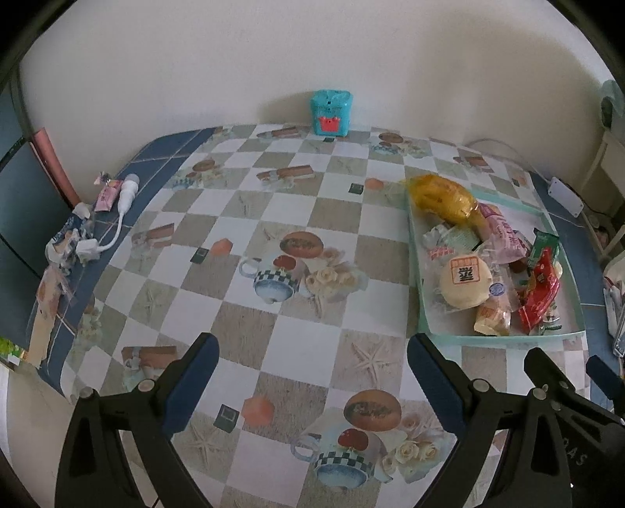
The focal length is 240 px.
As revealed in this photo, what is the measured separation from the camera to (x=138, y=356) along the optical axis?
0.711 feet

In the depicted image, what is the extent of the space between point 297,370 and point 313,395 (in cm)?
2.9

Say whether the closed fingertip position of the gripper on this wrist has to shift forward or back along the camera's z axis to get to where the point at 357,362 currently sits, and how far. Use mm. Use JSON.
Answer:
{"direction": "forward", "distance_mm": 81}

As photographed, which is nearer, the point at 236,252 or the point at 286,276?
the point at 286,276

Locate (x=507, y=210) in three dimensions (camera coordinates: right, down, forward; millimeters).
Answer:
(336, -99, 301)

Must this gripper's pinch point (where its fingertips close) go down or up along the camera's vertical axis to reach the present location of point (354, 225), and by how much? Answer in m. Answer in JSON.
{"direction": "up", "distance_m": 0.091}

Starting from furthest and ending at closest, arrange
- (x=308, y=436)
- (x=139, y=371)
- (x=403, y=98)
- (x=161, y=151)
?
(x=161, y=151)
(x=403, y=98)
(x=139, y=371)
(x=308, y=436)

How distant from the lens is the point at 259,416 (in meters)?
0.185

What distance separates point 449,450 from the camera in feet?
0.489

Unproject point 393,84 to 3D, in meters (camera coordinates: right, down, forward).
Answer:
(0.172, -0.388, 0.374)

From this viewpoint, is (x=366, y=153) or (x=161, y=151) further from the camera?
(x=161, y=151)

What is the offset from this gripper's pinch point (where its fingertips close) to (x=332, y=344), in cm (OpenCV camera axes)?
(2.1, 3.9, 9.3)

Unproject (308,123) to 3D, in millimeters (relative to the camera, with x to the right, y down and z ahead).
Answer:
(-8, -342, 493)

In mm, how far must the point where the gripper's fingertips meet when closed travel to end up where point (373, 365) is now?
113

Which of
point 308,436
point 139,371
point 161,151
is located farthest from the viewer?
point 161,151

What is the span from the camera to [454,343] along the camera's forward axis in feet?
0.671

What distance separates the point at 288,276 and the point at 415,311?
0.145 meters

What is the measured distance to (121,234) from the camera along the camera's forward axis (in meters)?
0.333

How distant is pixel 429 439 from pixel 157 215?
1.605ft

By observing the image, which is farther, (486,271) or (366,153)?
(366,153)

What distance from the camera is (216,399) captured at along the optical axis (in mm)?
194

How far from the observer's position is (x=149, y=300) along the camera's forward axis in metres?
0.258

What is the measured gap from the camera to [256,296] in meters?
0.256

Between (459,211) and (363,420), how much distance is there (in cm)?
24.3

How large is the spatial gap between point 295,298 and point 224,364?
0.102 m

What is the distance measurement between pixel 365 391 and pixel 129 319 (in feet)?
0.969

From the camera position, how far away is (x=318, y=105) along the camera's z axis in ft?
1.258
